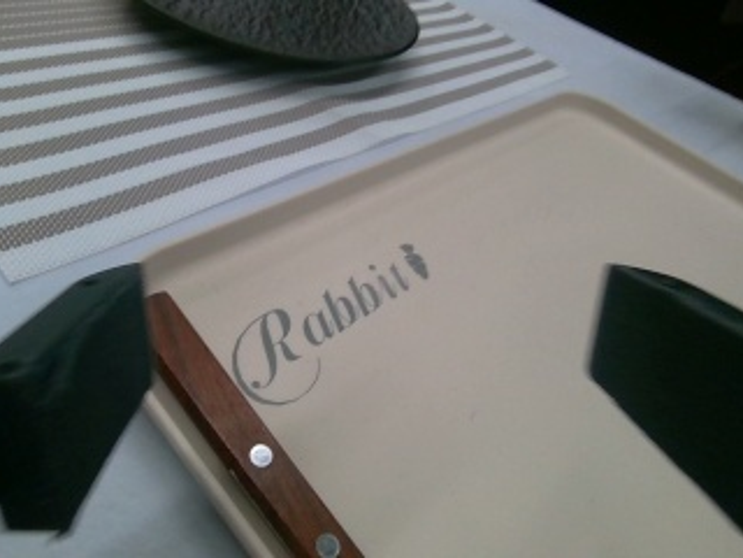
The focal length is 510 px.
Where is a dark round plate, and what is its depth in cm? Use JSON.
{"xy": [323, 31], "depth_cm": 34.0}
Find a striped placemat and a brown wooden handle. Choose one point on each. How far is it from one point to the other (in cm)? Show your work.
Striped placemat: pixel (91, 124), depth ~ 23.1 cm
Brown wooden handle: pixel (233, 431), depth ~ 13.4 cm
Offset across the image ~ 13.9 cm
Depth offset = 23.1 - 13.4 = 9.7 cm
Straight-line distance = sqrt(offset across the image**2 + depth offset**2) = sqrt(13.9**2 + 9.7**2) = 16.9 cm
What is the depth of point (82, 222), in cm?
19.0
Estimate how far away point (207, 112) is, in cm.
25.9
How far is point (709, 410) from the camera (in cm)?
7.3
